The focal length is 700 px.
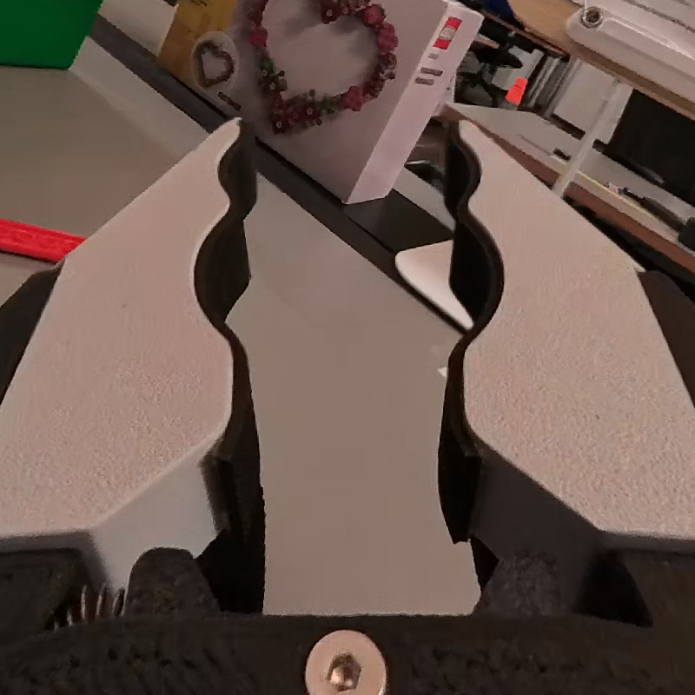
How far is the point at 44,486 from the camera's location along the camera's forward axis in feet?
0.24

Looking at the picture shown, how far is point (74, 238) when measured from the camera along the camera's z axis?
0.881 feet

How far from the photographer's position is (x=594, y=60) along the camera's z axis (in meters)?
0.36

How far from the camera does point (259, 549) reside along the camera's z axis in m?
0.20

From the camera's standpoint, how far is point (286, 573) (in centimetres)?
20.5

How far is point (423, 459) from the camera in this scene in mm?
272

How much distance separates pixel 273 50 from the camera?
0.43m

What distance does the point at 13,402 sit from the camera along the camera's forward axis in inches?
3.12

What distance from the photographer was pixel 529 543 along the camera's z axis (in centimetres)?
7.4
